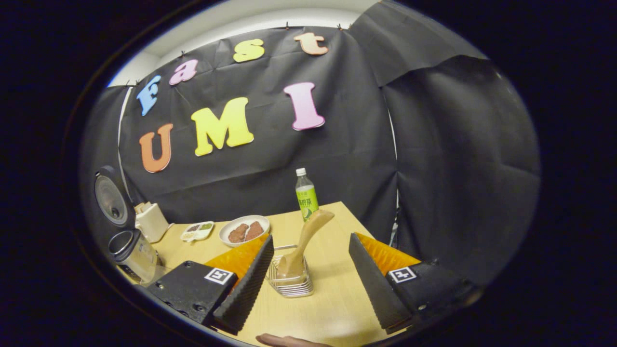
In the actual world, point (229, 247) is how far from the wooden spoon seen at (304, 243)? I need it in mm. Leave out the unit.

358

In the actual world, point (415, 144) is how far from the chopstick holder seen at (289, 284)? I need it in mm. Leave out the unit.

771

In the actual world, point (273, 102) is how far from point (403, 81)? I need it in mm. Leave out the unit.

679

In the actual world, point (329, 82) is how far from point (284, 292)? I need it in mm. Leave out the unit.

949

